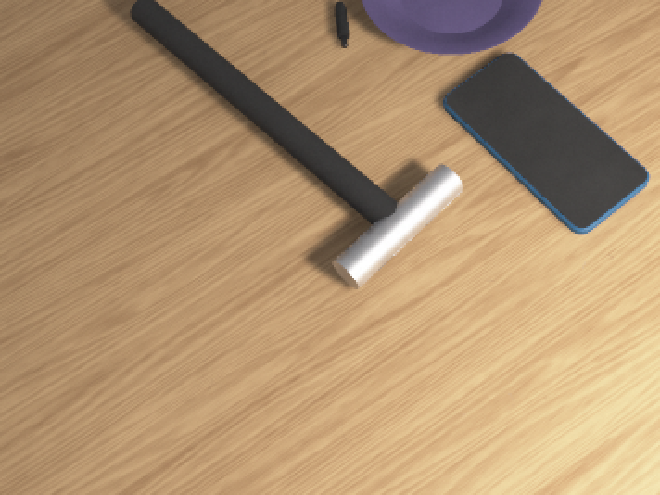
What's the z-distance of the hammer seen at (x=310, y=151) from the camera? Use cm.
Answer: 78.7
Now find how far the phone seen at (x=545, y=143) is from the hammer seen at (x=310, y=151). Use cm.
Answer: 18.0
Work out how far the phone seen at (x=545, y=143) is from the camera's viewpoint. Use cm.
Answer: 78.9
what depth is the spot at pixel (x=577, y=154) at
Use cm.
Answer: 78.2
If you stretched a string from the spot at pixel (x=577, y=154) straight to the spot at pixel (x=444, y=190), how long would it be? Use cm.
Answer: 10.9
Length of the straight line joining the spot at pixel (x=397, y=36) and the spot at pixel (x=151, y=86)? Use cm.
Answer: 20.6
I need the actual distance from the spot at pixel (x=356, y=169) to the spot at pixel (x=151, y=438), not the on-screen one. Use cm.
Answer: 24.2
